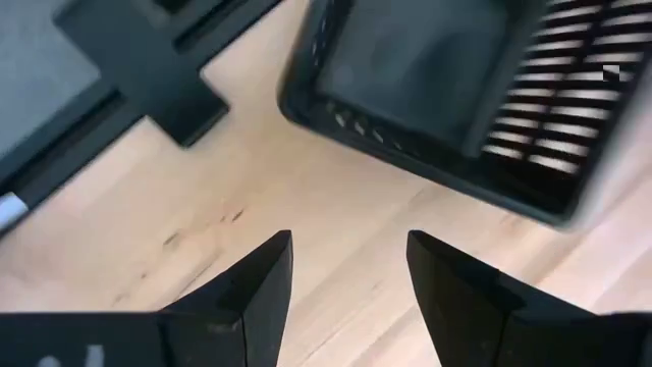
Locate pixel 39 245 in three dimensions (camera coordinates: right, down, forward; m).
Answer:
(-0.106, 0.022, 0.121)

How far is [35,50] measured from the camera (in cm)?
10.9

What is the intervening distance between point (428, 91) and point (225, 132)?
3.52 inches

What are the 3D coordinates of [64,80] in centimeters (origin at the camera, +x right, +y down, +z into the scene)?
(-8.9, -3.6, 11.2)

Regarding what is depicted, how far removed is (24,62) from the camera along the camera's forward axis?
4.31 inches

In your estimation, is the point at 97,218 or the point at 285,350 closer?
the point at 97,218

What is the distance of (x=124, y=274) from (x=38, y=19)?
0.308ft

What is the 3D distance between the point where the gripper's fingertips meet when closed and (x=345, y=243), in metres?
0.043

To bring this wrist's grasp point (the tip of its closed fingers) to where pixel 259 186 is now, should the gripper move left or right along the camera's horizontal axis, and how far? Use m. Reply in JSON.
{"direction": "left", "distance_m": 0.038}

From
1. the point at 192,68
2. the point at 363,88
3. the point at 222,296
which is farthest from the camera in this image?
the point at 363,88

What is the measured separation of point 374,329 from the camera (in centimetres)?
16.4

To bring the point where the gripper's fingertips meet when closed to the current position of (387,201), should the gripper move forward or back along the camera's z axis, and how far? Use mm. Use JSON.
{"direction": "forward", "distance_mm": 43}

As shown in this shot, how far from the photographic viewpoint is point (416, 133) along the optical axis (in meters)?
0.150

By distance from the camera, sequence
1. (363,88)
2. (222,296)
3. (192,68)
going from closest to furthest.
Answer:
1. (222,296)
2. (192,68)
3. (363,88)

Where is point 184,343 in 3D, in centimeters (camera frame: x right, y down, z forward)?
(-1.6, 1.8, 3.7)

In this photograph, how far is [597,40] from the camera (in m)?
0.129

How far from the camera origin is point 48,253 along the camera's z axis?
0.401 ft

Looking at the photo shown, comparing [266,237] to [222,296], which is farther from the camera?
[266,237]

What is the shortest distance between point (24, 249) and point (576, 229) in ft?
0.856

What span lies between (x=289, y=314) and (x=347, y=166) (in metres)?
0.072

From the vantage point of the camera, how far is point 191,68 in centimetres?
11.9

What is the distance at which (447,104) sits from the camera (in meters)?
0.151

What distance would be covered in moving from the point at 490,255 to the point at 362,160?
89mm

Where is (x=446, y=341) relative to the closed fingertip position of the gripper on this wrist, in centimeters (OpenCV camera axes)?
(1.9, 1.9, -2.8)

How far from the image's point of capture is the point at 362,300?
159 mm

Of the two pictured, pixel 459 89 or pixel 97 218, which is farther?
pixel 459 89

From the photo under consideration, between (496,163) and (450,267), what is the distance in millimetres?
91
